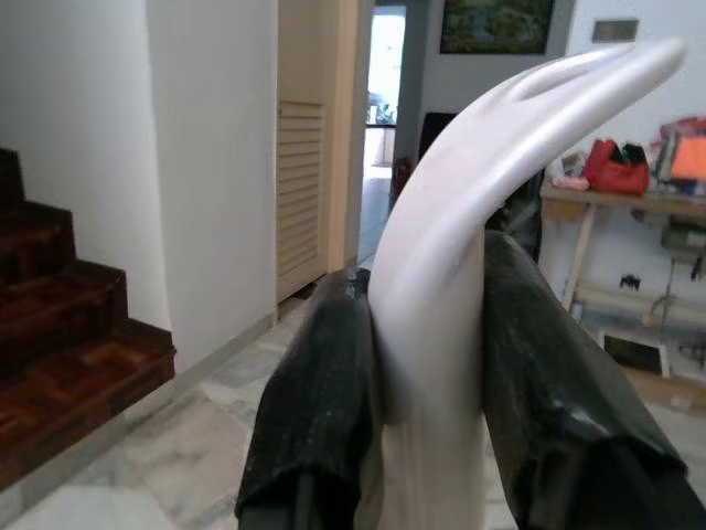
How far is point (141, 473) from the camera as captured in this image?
1.057 metres

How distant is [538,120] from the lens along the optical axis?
0.208 feet

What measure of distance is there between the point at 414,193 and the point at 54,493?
126.1cm

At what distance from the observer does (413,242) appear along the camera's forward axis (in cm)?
6.8

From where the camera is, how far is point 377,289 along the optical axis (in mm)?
73

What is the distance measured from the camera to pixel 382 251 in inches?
2.95

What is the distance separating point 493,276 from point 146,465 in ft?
4.057

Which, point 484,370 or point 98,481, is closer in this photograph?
point 484,370

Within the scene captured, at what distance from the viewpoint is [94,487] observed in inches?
39.93

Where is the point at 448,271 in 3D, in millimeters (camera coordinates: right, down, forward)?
(14, 2, 65)

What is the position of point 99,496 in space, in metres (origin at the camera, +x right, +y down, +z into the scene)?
(-0.569, 0.529, 0.995)

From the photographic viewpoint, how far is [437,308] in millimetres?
67

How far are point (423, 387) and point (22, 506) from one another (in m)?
1.227

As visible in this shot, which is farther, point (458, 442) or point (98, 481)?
point (98, 481)

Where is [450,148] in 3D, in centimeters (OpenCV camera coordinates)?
(1.5, -1.8, 7.1)

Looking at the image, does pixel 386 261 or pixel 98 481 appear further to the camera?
pixel 98 481

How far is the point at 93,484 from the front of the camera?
1.020m

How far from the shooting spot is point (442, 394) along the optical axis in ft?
0.245

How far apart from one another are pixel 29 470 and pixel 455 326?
1200mm

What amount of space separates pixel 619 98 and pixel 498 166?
19 millimetres

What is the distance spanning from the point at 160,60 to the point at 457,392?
3.914 feet
